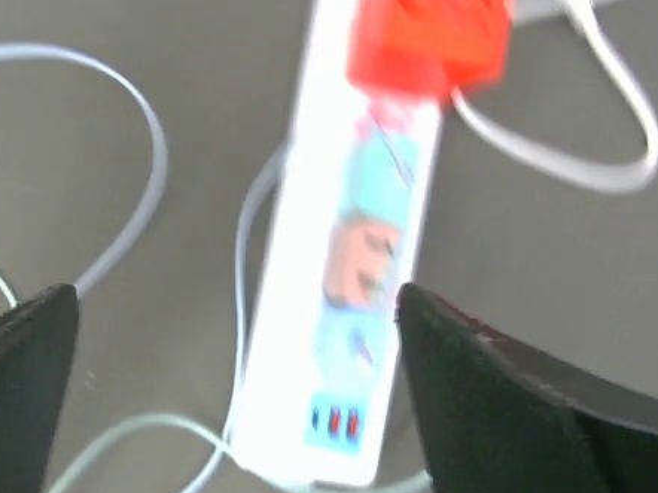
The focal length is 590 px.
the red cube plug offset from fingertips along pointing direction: 15.9 cm.
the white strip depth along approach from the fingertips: 6.4 cm.
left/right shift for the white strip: Right: 2.4 cm.
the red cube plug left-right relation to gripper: Right.
